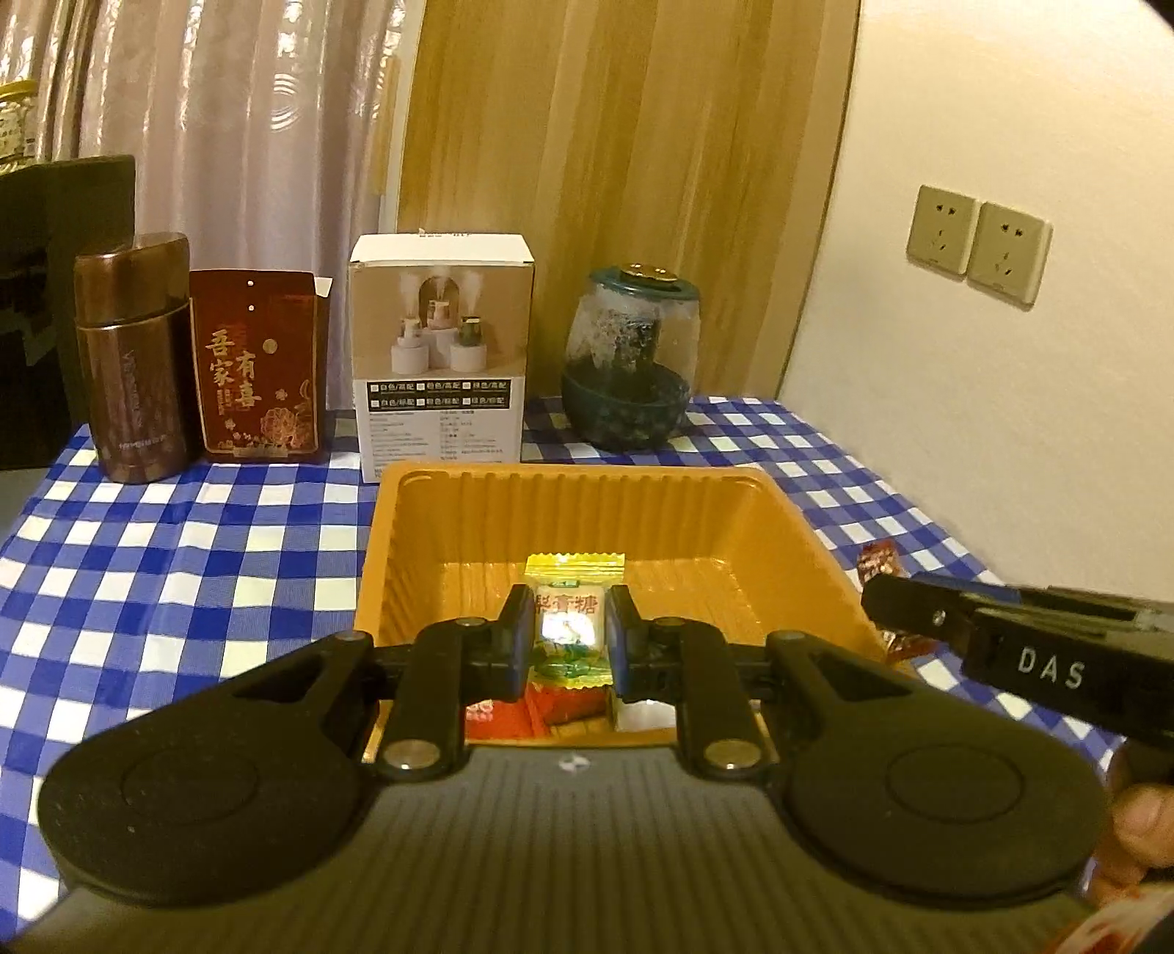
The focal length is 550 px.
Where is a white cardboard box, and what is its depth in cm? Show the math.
Pixel: (417, 409)
Opposite edges: (352, 357), (525, 357)
Size in the image = 525 - 352 = 173 px
True size ≈ 13.1 cm
Depth = focal length * true size / size in the image = 550 * 13.1 / 173 = 41.6 cm
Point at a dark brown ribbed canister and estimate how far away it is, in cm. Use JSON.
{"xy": [132, 289], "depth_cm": 30.2}
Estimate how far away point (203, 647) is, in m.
0.255
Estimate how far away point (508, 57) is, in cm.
40.0
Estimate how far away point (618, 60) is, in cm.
43.1
